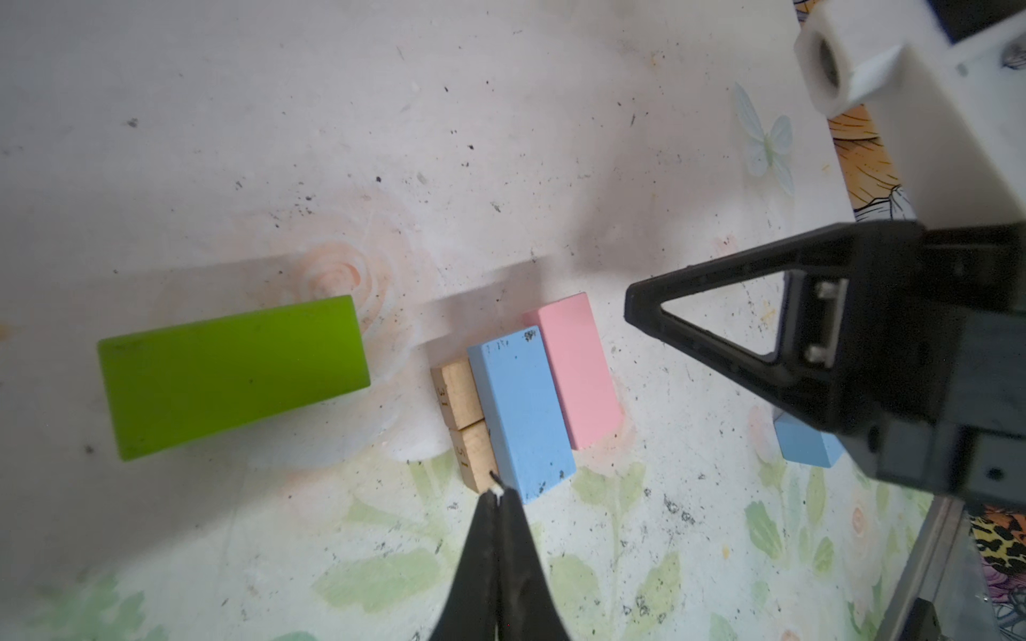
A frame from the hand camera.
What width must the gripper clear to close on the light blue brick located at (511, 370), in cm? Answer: ~3.1 centimetres
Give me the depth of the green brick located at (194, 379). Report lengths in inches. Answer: ~3.8 inches
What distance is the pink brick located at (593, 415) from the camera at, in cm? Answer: ~15.9 centimetres
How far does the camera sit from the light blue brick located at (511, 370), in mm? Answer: ~142 millimetres
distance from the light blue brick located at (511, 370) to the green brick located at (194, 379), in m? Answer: ~0.098 metres
